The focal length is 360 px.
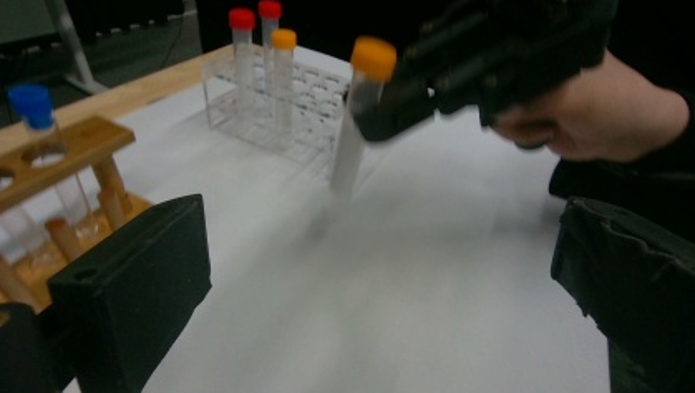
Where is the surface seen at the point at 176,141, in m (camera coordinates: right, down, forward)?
(-0.178, -0.057, 0.373)

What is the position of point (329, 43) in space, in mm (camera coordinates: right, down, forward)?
(-62, -514, 1205)

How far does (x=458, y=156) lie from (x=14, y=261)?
1.322 ft

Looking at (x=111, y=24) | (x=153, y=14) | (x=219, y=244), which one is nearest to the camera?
(x=219, y=244)

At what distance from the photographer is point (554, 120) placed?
22.9 cm

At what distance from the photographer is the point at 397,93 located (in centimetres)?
18.2

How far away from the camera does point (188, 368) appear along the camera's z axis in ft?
0.691

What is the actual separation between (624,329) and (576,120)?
0.587 ft

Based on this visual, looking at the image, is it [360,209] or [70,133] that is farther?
[360,209]

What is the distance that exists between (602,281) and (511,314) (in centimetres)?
21.8

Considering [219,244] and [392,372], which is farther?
[219,244]

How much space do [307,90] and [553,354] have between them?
0.294 meters

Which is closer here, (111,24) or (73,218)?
(73,218)

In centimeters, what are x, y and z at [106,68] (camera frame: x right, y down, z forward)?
(-116.1, -61.7, 171.2)

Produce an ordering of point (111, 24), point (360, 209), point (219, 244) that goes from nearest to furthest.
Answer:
point (219, 244) → point (360, 209) → point (111, 24)

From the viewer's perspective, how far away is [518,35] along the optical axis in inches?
7.29

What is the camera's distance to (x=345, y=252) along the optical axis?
0.291 metres

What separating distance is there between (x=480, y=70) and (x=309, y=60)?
450mm

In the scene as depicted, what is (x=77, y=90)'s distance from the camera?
1523 mm

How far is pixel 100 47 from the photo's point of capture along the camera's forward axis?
1891mm

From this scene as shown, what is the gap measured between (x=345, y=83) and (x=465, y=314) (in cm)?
24.4

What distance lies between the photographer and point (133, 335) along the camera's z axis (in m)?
0.062

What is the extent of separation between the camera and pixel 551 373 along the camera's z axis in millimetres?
236
